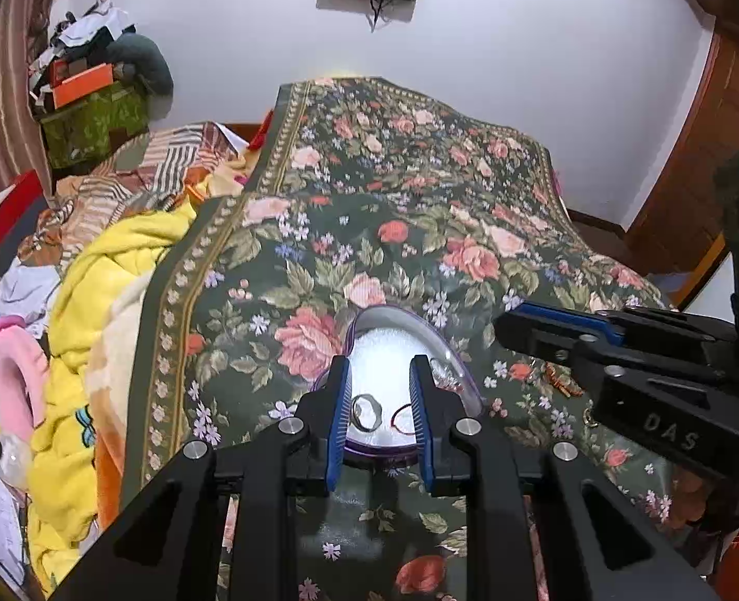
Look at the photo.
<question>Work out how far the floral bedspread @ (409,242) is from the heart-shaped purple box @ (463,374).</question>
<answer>Around 139 mm.</answer>
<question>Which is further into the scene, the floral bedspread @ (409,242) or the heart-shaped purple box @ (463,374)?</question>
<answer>The floral bedspread.</answer>
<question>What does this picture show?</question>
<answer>A black gripper with blue pads is held over an open heart-shaped container with ring-like items in it, on a dark green floral cover.</answer>
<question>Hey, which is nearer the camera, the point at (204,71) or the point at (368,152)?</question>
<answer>The point at (368,152).</answer>
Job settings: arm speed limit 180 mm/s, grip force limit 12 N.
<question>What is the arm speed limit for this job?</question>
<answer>180 mm/s</answer>
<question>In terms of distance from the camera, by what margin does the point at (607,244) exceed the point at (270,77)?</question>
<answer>Around 585 mm.</answer>
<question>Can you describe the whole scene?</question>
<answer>A dark green cover printed with pink roses is spread across a room with pale walls, and a heart-shaped container with a white inside sits on it in front of a black gripper. Yellow, white and patterned fabrics are heaped along the left side, with a pile of things in the back left corner. Another black gripper reaches in from the right, and there is brown wood behind it.</answer>
